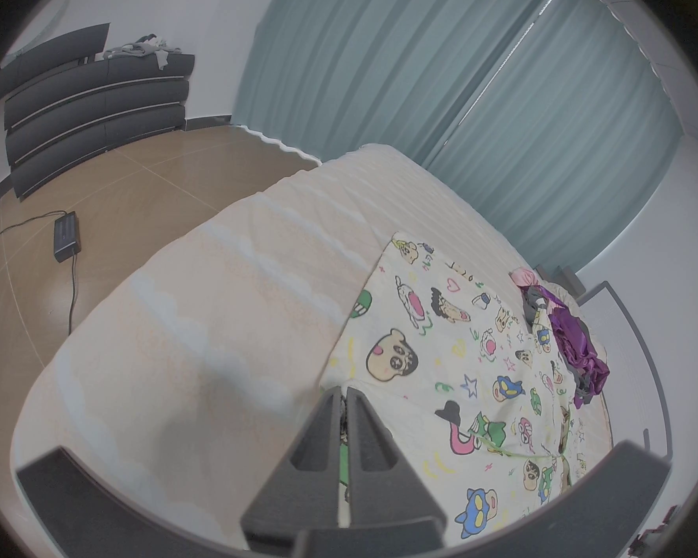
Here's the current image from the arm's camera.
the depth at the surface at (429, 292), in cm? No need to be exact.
About 24 cm
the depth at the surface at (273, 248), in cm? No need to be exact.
About 17 cm
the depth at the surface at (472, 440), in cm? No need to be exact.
About 12 cm
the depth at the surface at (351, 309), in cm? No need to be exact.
About 17 cm
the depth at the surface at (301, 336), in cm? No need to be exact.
About 13 cm
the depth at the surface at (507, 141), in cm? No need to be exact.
About 100 cm
